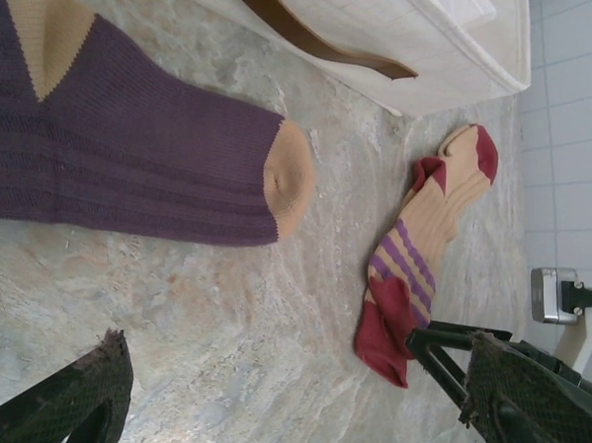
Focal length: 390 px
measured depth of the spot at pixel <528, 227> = 0.623 metres
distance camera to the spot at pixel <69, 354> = 0.163 metres
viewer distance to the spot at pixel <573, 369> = 0.261 metres
